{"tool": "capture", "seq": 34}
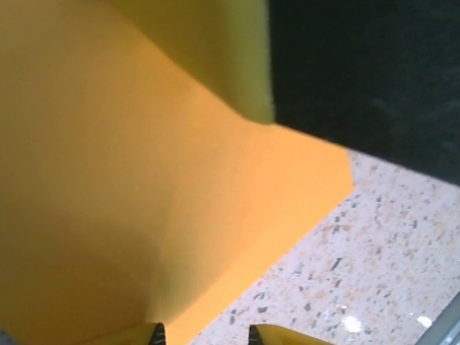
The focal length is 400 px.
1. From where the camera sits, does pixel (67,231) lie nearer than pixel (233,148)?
yes
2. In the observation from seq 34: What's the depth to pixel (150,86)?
Around 7.8 cm.
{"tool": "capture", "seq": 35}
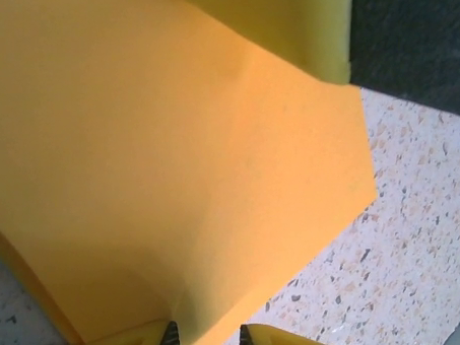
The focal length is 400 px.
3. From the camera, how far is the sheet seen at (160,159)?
About 8.0 cm.
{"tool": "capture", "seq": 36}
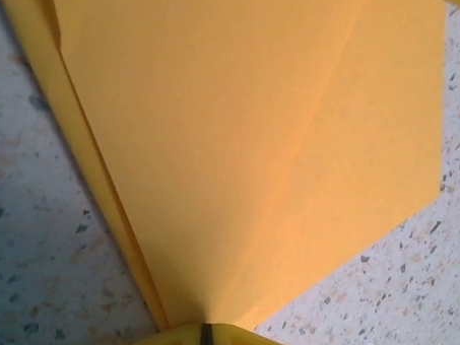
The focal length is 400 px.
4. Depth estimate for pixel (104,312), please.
Pixel (104,312) sits about 7.7 cm away.
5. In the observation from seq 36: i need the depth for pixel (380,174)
About 11.2 cm from the camera.
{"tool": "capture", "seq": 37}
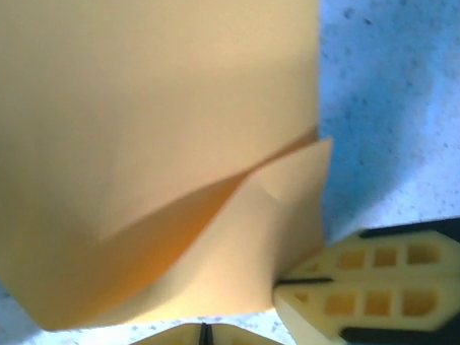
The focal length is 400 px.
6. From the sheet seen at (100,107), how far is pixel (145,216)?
The distance is about 3.0 cm.
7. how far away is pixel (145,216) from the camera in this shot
9.9 cm, roughly.
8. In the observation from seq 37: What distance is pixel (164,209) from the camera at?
10.2 cm.
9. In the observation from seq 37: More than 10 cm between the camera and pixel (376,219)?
yes
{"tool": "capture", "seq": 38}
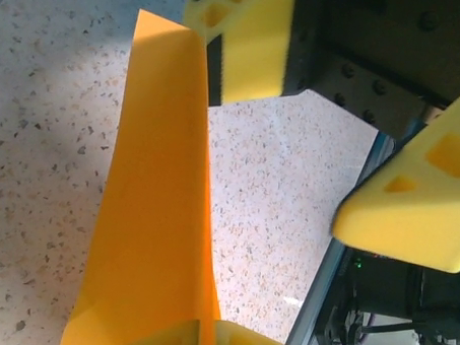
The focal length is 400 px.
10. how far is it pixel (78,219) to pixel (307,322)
My estimate is 27.2 cm.
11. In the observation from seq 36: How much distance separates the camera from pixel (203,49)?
Somewhere near 7.2 cm.
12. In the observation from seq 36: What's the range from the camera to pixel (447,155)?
I'd estimate 12.8 cm.
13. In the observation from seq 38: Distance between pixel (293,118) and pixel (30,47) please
~23.5 cm
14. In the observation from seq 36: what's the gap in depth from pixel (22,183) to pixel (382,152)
Just about 4.7 cm.
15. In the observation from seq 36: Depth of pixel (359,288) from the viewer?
That's 12.4 cm.
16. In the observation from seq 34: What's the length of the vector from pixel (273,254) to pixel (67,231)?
Around 6.2 cm.
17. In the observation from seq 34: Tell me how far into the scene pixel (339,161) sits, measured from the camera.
The camera is 12.3 cm from pixel (339,161).
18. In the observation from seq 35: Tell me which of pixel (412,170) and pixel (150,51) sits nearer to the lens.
Pixel (150,51) sits closer.
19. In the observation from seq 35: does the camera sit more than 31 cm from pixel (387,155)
no
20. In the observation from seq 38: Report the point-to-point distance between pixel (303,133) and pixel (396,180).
Looks like 26.7 cm.
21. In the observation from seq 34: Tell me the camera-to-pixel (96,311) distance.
I'd estimate 8.3 cm.
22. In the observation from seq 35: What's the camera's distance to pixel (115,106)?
Approximately 7.2 cm.
